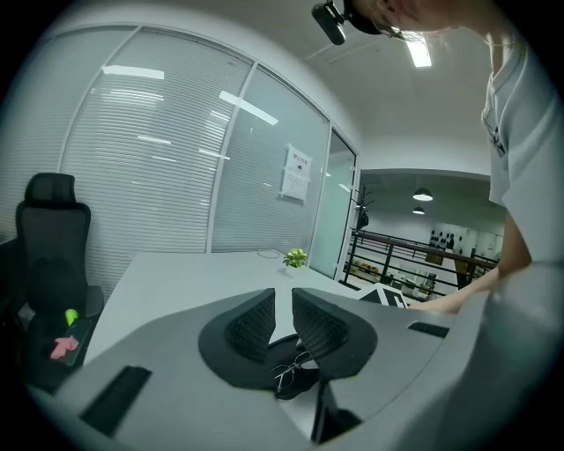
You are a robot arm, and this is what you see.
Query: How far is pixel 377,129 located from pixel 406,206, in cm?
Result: 211.0
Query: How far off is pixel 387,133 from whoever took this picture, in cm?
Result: 170.0
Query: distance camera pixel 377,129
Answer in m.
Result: 1.821
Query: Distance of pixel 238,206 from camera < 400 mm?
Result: no
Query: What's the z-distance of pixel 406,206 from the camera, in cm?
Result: 267.1
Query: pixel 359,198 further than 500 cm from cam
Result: no
